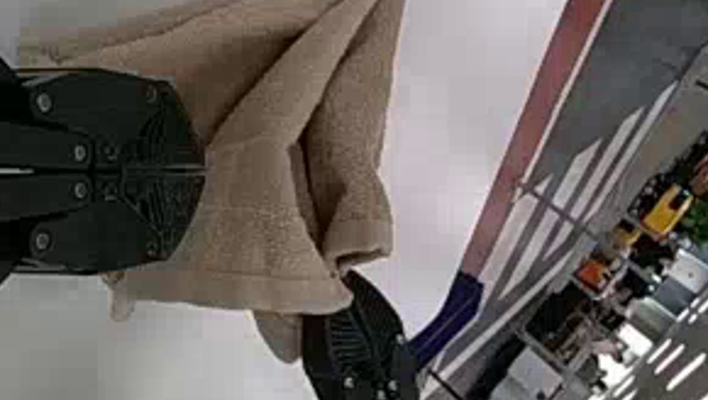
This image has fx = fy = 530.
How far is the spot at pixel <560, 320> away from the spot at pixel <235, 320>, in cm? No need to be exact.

The distance is about 984 cm.

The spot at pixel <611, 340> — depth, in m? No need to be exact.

Roughly 9.34 m.

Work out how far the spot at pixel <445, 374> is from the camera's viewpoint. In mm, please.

Maybe 6550 mm.

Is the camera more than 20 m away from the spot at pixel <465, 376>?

no

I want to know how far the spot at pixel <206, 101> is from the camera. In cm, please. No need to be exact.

About 30 cm from the camera.

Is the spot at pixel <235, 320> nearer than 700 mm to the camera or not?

yes

